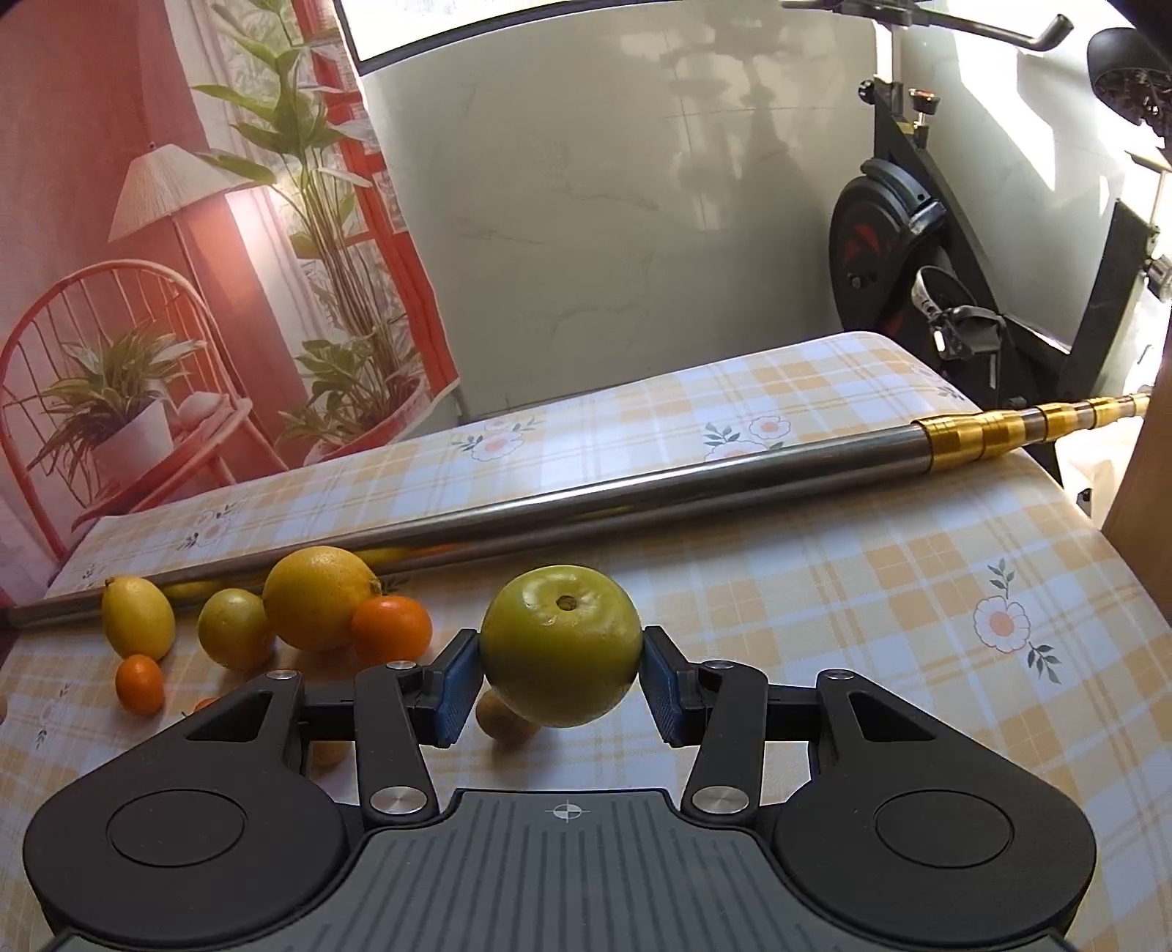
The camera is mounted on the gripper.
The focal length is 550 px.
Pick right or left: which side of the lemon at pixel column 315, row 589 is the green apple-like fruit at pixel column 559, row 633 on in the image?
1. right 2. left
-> 1
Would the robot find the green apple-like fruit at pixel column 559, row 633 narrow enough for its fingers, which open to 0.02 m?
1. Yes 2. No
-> 2
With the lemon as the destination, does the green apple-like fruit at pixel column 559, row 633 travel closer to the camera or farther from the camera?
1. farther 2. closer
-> 1
